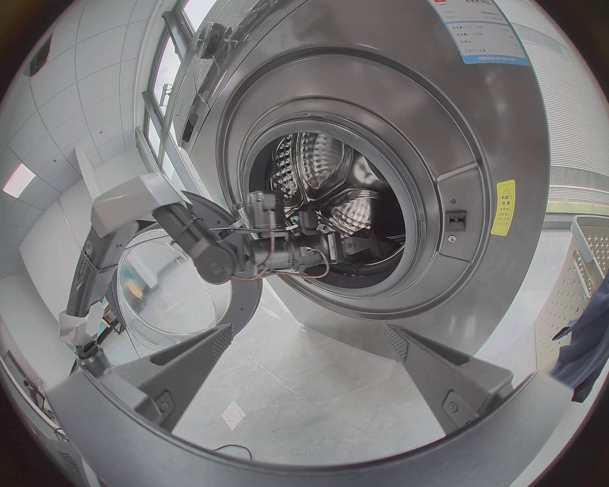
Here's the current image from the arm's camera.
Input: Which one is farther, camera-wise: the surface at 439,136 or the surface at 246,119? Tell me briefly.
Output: My answer is the surface at 246,119.
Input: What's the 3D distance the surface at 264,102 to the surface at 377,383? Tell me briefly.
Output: Around 60.7 centimetres, point to point.
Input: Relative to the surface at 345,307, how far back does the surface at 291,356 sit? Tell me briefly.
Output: 12.1 centimetres behind.
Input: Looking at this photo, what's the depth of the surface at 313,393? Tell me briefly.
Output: 34.7 centimetres from the camera.
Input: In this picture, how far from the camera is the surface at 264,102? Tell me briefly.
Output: That's 16.5 centimetres.
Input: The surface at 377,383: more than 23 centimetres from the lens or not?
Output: Yep
